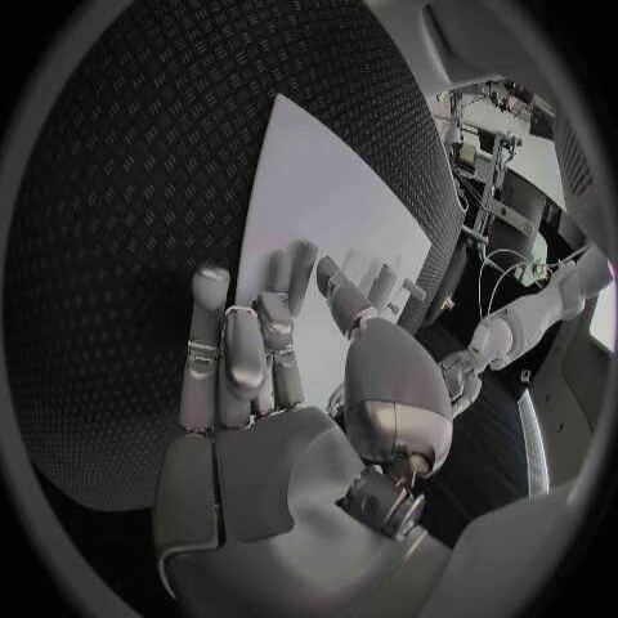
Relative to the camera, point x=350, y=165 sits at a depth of 12.4 centimetres.
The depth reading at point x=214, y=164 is 7.9 centimetres.
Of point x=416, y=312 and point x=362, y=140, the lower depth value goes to point x=362, y=140.
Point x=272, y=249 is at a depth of 12.2 centimetres.
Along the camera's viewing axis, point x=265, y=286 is 13.3 centimetres out.
